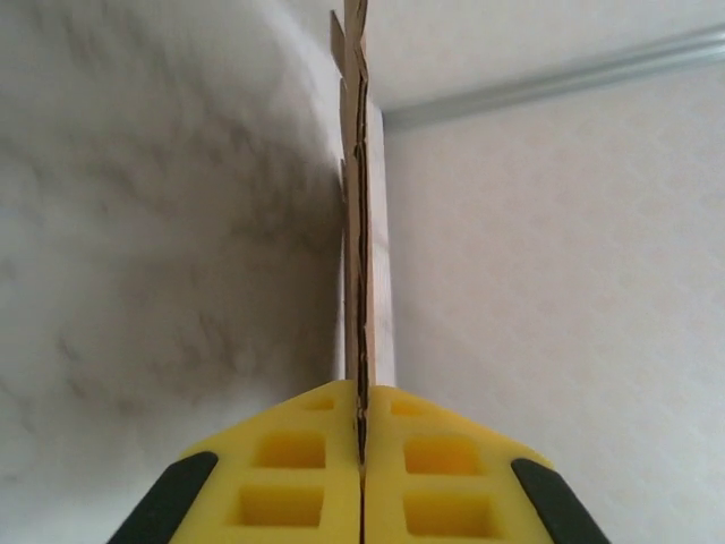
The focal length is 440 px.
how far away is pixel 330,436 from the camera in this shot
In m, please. Maybe 0.070 m.
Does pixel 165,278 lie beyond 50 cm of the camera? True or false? False.
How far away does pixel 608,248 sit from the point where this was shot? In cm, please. Looks like 63.9 cm.
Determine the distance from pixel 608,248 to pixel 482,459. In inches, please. Somewhere around 26.5 in.
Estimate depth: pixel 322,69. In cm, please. The depth is 52.8 cm.
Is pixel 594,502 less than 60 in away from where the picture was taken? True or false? True.
